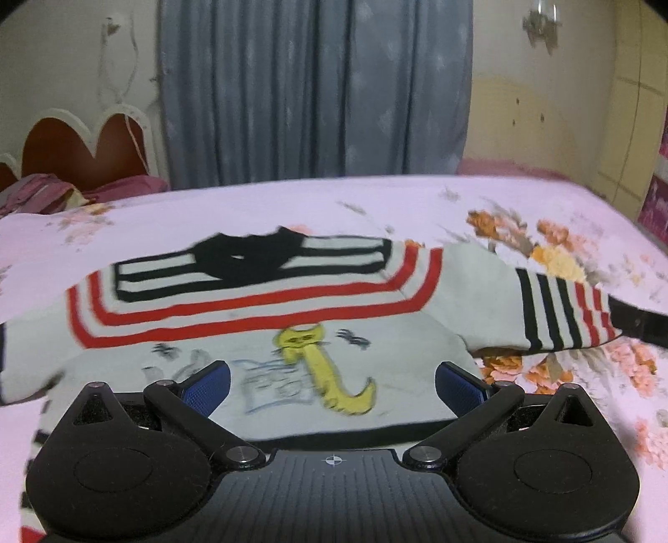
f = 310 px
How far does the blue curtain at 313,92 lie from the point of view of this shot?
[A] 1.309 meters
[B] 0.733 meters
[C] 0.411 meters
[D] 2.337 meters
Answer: [A] 1.309 meters
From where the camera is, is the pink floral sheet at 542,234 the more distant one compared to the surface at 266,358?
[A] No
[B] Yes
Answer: [B] Yes
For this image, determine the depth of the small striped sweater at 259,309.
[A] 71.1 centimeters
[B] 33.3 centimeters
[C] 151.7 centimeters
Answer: [B] 33.3 centimeters
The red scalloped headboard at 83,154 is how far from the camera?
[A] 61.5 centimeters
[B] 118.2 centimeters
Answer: [B] 118.2 centimeters
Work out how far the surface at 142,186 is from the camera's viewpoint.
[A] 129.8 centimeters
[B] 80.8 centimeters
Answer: [A] 129.8 centimeters
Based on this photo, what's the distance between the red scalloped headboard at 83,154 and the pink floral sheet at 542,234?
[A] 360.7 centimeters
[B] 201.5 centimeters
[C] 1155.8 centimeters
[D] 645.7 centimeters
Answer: [B] 201.5 centimeters
